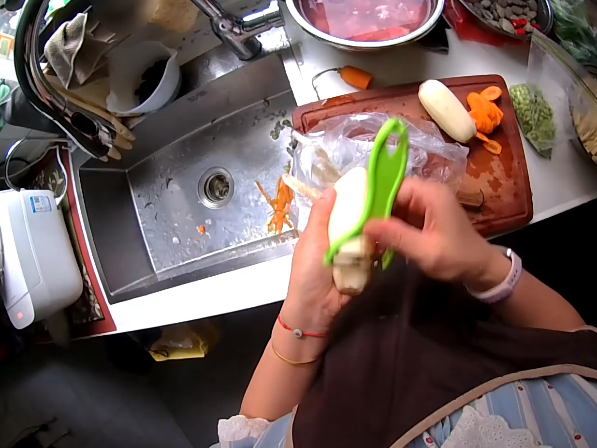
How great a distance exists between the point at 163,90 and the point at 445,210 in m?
0.49

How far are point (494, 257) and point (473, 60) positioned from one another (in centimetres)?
43.0

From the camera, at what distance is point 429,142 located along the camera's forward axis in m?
0.34

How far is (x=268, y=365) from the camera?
0.31 meters

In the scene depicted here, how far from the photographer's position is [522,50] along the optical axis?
391 millimetres

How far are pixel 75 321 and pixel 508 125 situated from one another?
3.885ft

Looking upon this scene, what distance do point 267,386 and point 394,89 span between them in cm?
48.4

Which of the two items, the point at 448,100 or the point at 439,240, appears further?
the point at 448,100

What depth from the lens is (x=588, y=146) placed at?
13.77 inches

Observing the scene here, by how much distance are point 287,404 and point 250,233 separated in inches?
20.66

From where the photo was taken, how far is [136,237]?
0.83 m

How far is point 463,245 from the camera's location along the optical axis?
0.20 meters

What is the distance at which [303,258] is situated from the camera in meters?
0.27

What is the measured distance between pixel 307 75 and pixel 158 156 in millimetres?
514

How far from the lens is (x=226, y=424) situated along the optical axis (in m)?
0.29

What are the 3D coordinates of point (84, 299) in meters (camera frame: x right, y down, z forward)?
(-0.615, 0.208, 0.667)

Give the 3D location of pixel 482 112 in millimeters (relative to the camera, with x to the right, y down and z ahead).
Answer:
(296, -184, 393)

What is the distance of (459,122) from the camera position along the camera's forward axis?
391 millimetres

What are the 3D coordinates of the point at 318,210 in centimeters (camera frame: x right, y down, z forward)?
(1.9, -1.3, 29.1)
